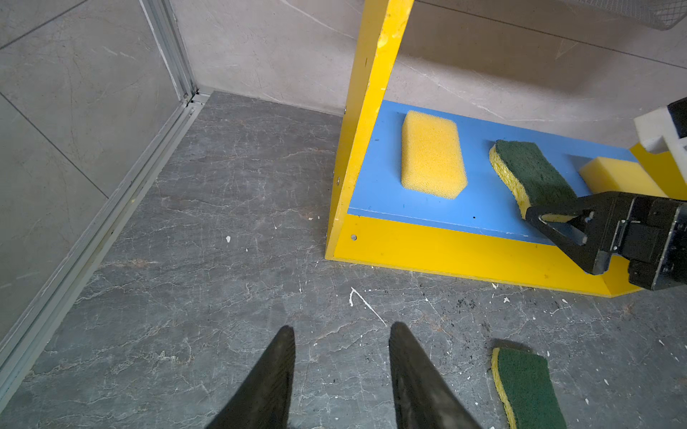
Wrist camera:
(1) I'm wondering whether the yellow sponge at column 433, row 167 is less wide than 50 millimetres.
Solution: No.
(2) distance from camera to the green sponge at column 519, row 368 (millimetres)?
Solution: 319
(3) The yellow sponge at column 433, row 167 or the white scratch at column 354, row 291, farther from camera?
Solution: white scratch
